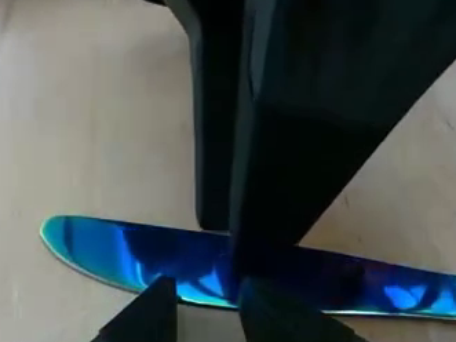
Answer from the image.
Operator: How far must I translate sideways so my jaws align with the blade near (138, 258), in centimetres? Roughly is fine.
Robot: It comes to 2 centimetres left.
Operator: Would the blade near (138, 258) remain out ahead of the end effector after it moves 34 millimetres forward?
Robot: nope
